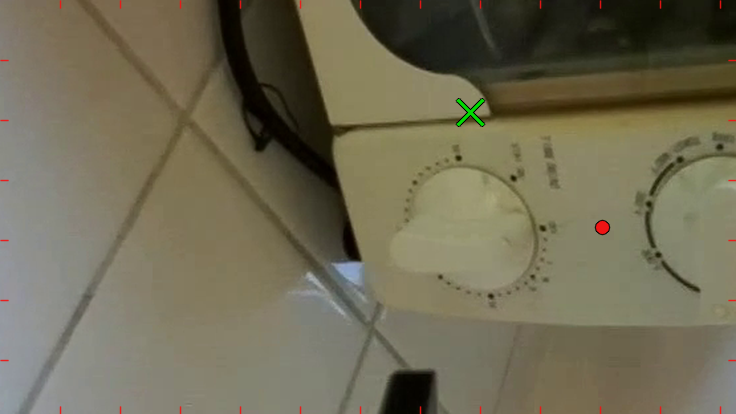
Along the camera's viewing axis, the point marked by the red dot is 25.8 cm out.
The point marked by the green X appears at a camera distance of 26.8 cm.
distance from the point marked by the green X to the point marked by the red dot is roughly 4.8 cm
